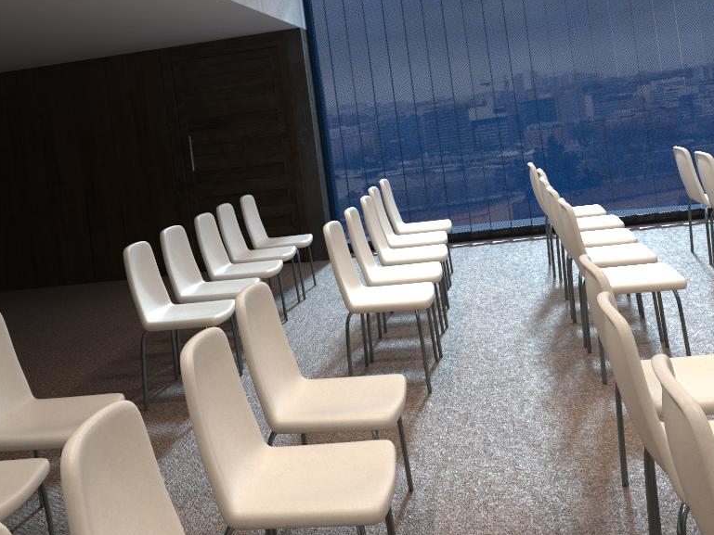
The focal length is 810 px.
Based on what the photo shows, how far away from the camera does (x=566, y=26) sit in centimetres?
806

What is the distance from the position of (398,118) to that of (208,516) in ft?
18.8

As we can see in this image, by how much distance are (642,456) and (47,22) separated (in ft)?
15.8

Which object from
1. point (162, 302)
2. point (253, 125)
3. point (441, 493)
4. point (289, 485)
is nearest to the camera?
point (289, 485)

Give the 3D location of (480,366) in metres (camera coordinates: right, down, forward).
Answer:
(0.68, 0.54, 4.77)

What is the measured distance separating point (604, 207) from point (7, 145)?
6490 mm

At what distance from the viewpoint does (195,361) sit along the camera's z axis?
2.41 meters

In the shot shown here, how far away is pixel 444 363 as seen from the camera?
489cm

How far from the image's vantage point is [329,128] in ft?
28.2

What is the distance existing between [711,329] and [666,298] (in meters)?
0.78

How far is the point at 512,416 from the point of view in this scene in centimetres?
402

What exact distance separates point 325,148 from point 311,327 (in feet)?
10.1

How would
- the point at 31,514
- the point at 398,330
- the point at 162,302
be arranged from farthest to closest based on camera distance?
the point at 398,330
the point at 162,302
the point at 31,514

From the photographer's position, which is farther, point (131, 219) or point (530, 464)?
point (131, 219)

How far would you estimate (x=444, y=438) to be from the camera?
12.7 ft

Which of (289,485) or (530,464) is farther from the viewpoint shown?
(530,464)

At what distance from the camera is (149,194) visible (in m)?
8.78

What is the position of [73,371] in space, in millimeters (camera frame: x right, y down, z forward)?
(-1924, 694, 5682)

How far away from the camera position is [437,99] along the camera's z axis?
8.36 metres

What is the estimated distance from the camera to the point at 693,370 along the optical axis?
118 inches

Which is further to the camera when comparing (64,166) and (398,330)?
(64,166)

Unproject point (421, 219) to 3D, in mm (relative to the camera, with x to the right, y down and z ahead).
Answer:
(683, -510, 8653)

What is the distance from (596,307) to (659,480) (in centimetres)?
86
